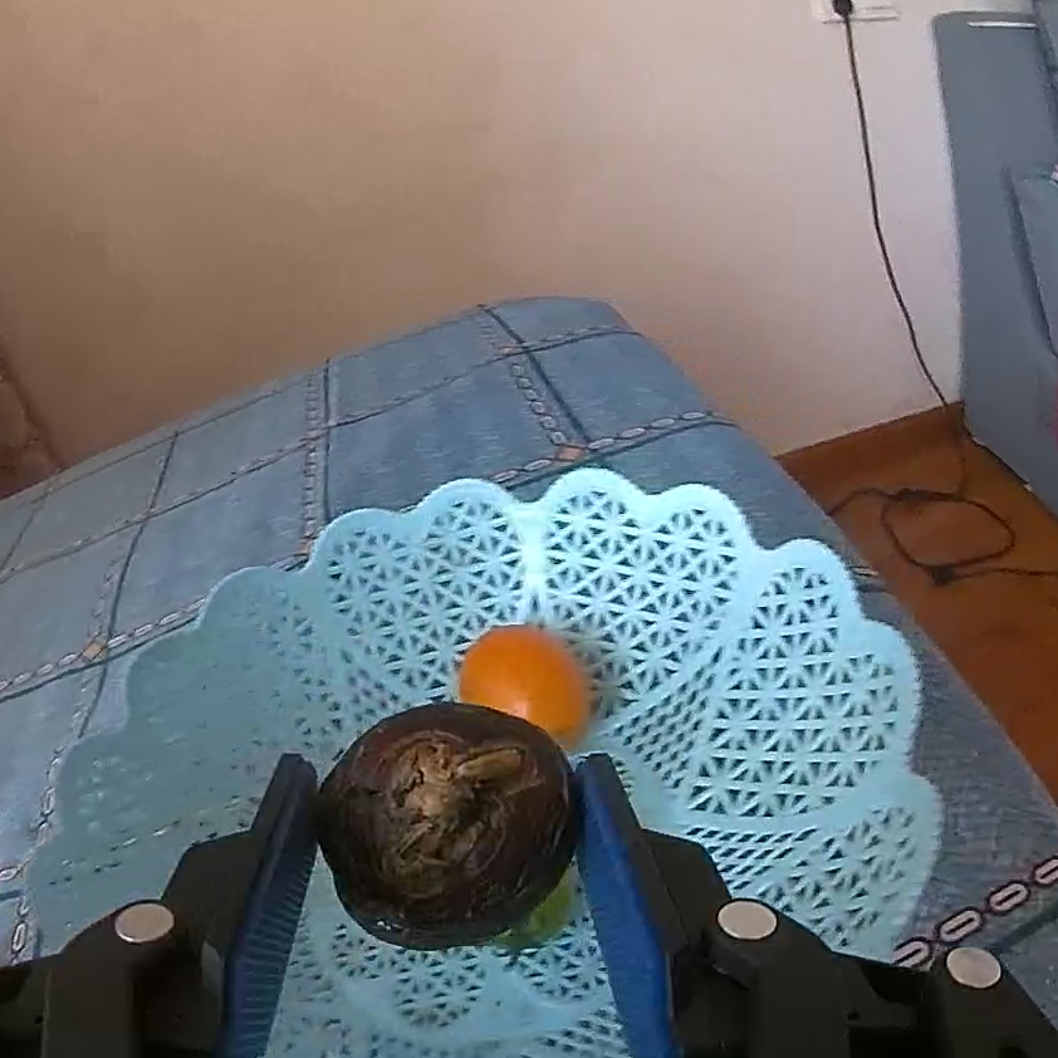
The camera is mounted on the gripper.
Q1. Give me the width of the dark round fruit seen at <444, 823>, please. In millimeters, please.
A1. 39mm.

